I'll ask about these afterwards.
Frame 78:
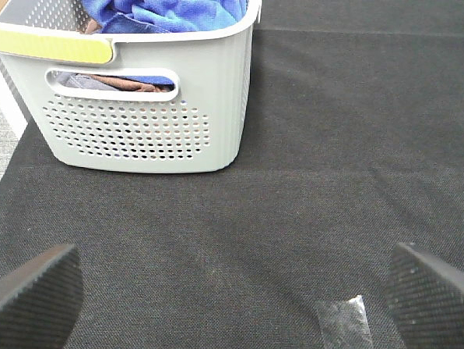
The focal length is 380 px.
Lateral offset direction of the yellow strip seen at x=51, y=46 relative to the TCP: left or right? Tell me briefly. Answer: Looks like left.
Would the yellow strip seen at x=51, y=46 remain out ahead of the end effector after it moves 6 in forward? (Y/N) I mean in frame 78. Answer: Y
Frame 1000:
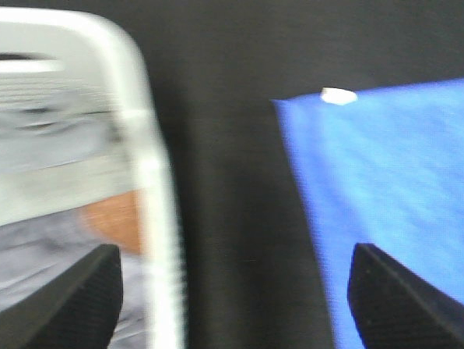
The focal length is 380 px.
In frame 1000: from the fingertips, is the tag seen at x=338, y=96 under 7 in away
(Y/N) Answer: N
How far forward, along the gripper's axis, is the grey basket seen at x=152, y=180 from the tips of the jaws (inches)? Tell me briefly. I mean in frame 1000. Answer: 6.0 in from the fingertips.
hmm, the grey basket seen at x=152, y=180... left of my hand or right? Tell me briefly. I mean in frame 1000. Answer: Looks like left.
